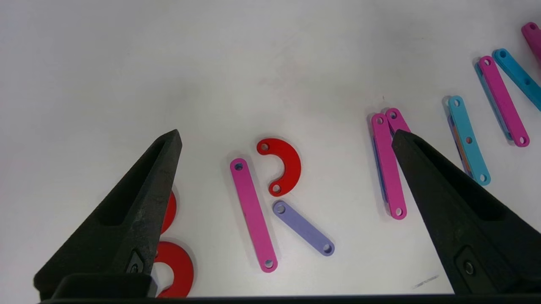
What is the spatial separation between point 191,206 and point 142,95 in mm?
141

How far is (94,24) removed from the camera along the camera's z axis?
31.9 cm

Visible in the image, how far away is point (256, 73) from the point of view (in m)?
0.33

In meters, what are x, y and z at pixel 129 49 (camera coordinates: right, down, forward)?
(-0.163, -0.119, 0.320)

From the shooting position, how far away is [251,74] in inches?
13.08

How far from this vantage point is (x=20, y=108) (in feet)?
0.98

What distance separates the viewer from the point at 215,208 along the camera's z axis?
310 millimetres

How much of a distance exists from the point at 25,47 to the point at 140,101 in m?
0.14

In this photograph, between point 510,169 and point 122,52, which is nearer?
point 122,52

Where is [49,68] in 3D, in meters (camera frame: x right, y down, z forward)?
(-0.249, -0.093, 0.308)

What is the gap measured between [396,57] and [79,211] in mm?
424

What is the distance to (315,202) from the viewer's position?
0.32m

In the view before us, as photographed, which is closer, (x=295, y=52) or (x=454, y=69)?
(x=295, y=52)

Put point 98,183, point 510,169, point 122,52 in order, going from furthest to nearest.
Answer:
point 510,169 → point 122,52 → point 98,183

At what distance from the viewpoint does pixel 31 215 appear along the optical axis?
0.29 m

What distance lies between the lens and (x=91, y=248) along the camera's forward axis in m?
0.07

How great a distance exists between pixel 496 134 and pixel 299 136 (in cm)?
26.9

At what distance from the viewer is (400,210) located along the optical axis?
32.9 centimetres

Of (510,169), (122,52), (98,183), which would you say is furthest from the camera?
(510,169)

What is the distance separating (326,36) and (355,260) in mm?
279

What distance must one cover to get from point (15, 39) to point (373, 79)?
42.8cm

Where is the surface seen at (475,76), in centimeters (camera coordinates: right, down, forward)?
(28.3, -10.0, 36.7)

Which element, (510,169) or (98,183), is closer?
(98,183)
